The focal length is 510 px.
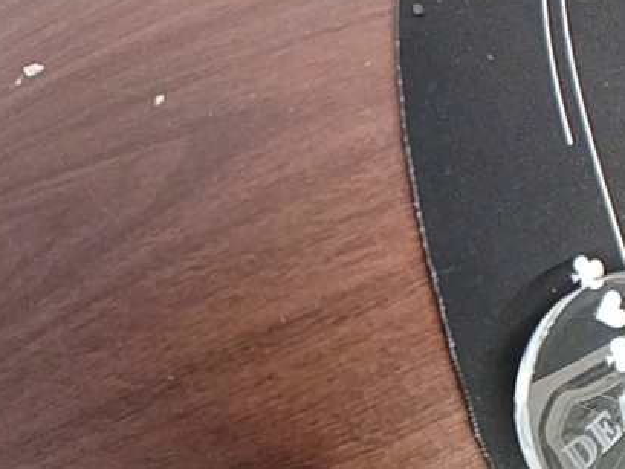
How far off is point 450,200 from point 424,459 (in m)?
0.063

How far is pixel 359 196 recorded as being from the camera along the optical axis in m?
0.131

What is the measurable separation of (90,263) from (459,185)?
0.328 ft

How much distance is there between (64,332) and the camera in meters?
0.127

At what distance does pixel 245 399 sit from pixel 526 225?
82 mm

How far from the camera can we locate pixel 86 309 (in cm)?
12.8

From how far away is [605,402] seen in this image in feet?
0.338

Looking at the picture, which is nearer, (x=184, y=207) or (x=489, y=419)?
(x=489, y=419)

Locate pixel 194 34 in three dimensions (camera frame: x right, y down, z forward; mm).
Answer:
(-36, -64, 151)

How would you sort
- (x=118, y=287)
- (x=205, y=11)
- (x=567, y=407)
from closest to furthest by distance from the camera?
1. (x=567, y=407)
2. (x=118, y=287)
3. (x=205, y=11)

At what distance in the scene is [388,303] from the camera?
0.122 m

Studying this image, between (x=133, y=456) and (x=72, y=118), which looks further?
(x=72, y=118)

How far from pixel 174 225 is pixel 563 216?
0.101 meters

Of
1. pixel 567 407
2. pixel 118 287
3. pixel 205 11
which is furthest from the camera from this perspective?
pixel 205 11

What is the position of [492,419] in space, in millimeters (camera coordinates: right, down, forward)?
(43, 42, 110)

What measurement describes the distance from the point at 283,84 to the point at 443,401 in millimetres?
94

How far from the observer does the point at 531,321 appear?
0.116 meters

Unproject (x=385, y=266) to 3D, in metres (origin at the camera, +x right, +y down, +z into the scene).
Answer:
(0.018, 0.008, 0.125)

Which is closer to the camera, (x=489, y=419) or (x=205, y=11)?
(x=489, y=419)

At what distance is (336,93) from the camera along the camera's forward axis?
0.459 ft

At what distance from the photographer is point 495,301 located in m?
0.118

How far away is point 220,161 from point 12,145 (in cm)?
7.3

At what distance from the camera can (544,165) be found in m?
0.127
